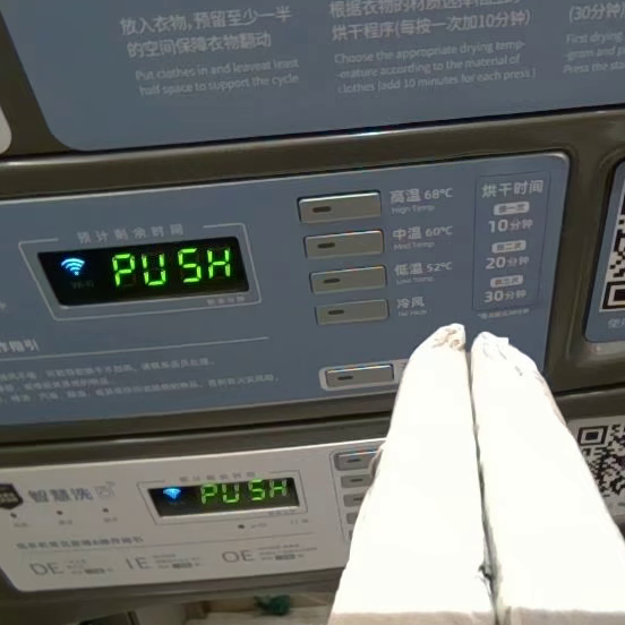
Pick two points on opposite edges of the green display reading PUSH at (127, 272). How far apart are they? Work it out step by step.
Real span ≈ 6.9 cm
Edge pixels: (47, 280), (243, 263)
Span in the image = √((243 − 47)² + (280 − 263)²) = 197 px
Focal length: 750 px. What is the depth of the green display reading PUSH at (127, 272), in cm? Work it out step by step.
Depth = focal length × real span ÷ span in the image = 750 × 6.9 ÷ 197 = 26.3 cm
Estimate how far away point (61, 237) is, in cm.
24.7
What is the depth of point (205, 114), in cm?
22.1
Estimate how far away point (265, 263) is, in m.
0.261
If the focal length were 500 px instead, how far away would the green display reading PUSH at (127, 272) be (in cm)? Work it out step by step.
Depth = focal length × real span ÷ span in the image = 500 × 6.9 ÷ 197 = 17.5 cm
